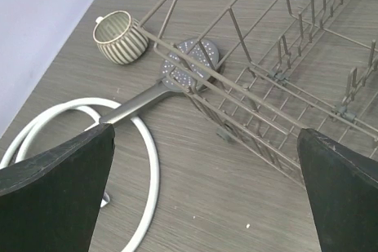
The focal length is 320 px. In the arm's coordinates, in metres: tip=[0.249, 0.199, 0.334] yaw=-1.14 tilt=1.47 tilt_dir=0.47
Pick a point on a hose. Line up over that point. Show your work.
Hose: at (153, 176)
Spot straight below the gripper: (300, 244)
Error right in the picture ≈ -0.209 m
Error up in the picture ≈ 0.107 m
Picture right, in the arm's axes = (cos(yaw), sin(yaw)) = (cos(-1.14), sin(-1.14)) = (0.418, -0.909)
Picture up, in the arm's axes = (-sin(yaw), cos(yaw)) = (0.909, 0.418)
Move = error right · picture right + error up · picture up = -0.209 · (0.418, -0.909) + 0.107 · (0.909, 0.418) = (0.010, 0.235) m
Target = tip + move = (0.249, 0.199) + (0.010, 0.235) = (0.259, 0.434) m
Distance to move = √(0.010² + 0.235²) = 0.235 m
Lined up to begin with (within 0.02 m)? 0.235 ≥ 0.02, so no
